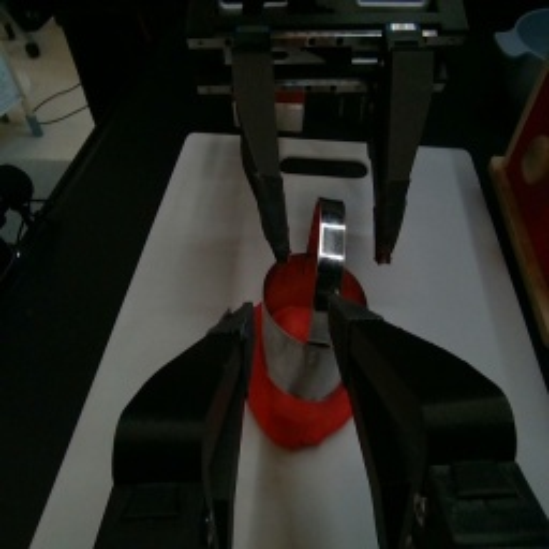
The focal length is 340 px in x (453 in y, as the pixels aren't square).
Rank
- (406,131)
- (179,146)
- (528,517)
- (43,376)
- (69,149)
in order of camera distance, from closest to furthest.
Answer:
(528,517)
(406,131)
(43,376)
(179,146)
(69,149)

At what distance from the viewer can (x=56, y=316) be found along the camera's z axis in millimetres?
240

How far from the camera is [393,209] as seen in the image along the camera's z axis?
16.0cm

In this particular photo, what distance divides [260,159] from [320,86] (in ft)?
0.17

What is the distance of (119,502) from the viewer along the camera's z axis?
6.8 cm

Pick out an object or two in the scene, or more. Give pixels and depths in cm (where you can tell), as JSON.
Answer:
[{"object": "cutter", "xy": [329, 232]}, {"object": "dough", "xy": [299, 425], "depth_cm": 18.1}]

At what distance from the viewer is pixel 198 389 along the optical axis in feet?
0.27

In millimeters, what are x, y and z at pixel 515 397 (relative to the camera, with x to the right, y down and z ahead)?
(145, 55, 199)

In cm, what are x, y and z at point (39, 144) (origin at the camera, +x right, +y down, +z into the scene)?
(-116.2, -48.8, 165.8)

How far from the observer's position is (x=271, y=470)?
18.2 cm

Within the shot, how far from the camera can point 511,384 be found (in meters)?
0.20

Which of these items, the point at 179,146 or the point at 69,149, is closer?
the point at 179,146

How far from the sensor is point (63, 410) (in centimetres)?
20.3

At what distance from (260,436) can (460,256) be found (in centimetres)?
18.5

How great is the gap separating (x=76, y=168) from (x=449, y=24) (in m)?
0.33

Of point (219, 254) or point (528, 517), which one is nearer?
point (528, 517)

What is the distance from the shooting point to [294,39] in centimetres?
16.2

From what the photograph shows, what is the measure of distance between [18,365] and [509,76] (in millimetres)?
471
